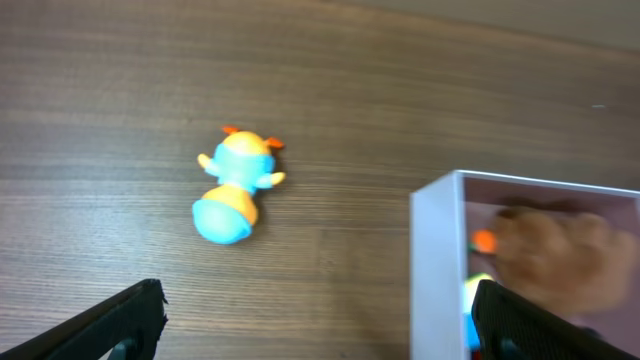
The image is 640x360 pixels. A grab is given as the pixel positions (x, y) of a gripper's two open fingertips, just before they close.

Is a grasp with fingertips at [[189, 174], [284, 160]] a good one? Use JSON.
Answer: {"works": true}

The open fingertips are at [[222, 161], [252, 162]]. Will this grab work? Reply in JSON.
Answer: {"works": false, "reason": "too_narrow"}

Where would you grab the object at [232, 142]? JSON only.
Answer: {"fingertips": [[194, 196], [288, 183]]}

